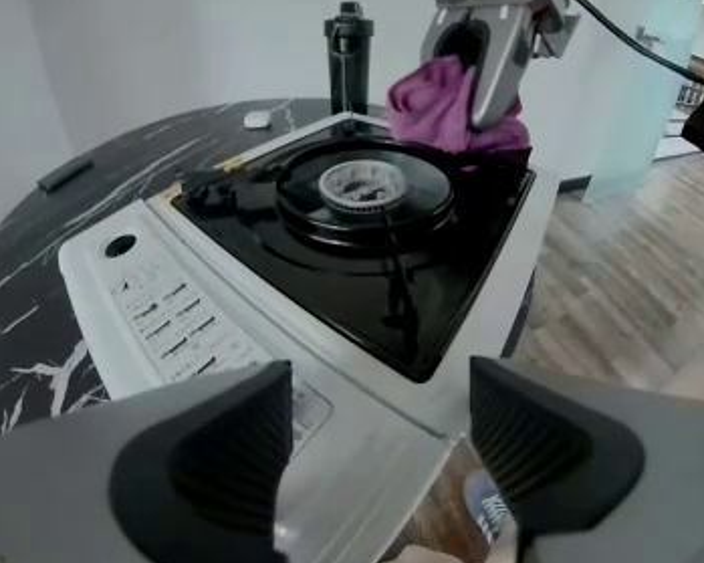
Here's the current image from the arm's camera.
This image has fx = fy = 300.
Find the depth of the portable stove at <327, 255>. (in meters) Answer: around 0.168 m
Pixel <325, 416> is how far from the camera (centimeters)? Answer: around 11.1 cm
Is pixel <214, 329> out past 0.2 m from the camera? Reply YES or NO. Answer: NO
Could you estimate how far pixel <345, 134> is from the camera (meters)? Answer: around 0.280 m
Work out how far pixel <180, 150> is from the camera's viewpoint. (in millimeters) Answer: around 466 mm
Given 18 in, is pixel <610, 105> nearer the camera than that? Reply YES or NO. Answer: NO
